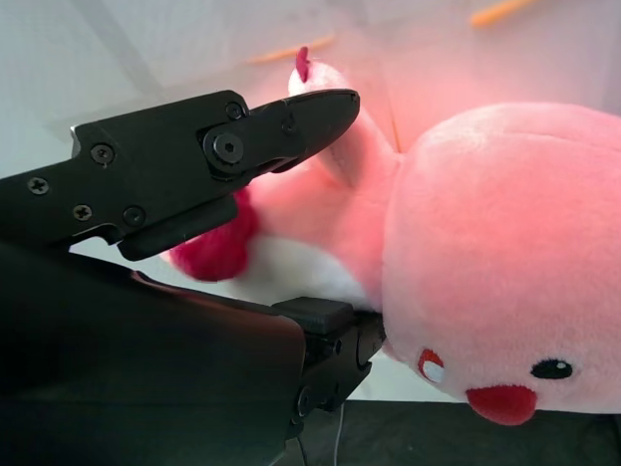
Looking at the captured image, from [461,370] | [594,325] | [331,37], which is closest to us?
[594,325]

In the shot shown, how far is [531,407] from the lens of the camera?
0.106 meters

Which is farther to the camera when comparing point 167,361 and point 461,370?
point 461,370

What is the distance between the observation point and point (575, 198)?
0.097 meters

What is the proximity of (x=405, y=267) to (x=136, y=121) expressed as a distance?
8.1cm

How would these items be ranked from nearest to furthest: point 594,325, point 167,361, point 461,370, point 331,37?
point 167,361
point 594,325
point 461,370
point 331,37

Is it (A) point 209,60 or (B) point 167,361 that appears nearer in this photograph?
(B) point 167,361

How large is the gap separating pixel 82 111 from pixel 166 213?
13.5cm

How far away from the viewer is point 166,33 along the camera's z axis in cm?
14.3

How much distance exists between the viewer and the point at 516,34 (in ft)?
0.425

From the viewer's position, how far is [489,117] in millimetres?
111

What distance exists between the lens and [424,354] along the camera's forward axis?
118 millimetres

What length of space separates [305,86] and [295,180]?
0.105ft

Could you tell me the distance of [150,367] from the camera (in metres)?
0.060

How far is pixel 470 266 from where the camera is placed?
104 mm

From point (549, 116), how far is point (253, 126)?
0.080m

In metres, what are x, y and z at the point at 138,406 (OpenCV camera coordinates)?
(-0.026, 0.026, 0.059)

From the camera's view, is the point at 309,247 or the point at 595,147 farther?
the point at 309,247

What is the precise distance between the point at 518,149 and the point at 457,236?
0.095ft

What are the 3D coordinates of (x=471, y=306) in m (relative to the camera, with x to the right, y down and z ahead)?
(0.044, 0.020, 0.105)

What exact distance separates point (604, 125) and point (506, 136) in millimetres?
23

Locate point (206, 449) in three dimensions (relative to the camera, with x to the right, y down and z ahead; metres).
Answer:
(-0.018, 0.038, 0.068)

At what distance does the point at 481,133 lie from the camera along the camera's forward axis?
0.111m
